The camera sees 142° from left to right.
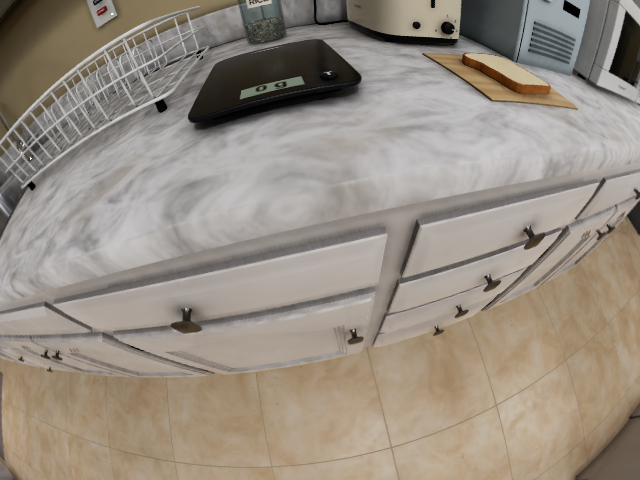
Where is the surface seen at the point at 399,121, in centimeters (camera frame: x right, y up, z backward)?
(6.3, 9.4, -18.5)

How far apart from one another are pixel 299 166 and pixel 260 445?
1051mm

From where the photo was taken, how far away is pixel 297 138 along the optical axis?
0.600 ft

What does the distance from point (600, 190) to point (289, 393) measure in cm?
112.8

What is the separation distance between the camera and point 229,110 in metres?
0.198

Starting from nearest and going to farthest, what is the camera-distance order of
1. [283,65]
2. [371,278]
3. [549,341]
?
[283,65], [371,278], [549,341]

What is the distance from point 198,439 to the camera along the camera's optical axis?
77.0 cm

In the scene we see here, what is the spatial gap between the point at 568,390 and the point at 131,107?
69.74 inches

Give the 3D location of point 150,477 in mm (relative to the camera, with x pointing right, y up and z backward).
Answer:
(-775, -1086, -635)

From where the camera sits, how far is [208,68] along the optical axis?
362 millimetres

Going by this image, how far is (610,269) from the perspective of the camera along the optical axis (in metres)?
0.885

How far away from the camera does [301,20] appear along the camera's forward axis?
0.485 m

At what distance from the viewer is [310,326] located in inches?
17.26

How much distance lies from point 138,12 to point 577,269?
215.1 centimetres

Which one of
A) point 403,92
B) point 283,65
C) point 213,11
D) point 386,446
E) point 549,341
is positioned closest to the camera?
point 403,92

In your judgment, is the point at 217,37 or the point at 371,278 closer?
the point at 371,278

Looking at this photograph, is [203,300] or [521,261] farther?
[521,261]

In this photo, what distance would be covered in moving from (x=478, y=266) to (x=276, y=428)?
35.57 inches

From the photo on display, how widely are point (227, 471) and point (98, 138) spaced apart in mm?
1158

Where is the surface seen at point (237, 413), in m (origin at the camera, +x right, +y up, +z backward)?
(-0.330, -0.694, -0.839)

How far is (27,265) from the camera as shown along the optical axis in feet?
0.508

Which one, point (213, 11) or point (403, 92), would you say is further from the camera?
point (213, 11)

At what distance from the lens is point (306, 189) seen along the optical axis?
0.513 feet
